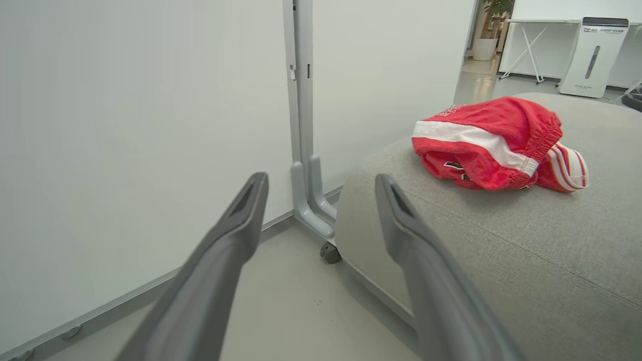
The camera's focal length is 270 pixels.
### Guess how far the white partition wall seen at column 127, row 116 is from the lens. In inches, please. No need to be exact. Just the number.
17

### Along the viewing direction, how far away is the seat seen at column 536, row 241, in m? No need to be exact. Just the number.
0.34

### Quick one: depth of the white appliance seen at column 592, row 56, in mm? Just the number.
2054

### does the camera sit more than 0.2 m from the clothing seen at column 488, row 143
Yes

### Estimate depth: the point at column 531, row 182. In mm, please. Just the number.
381

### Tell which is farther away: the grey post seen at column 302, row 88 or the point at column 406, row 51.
point at column 406, row 51

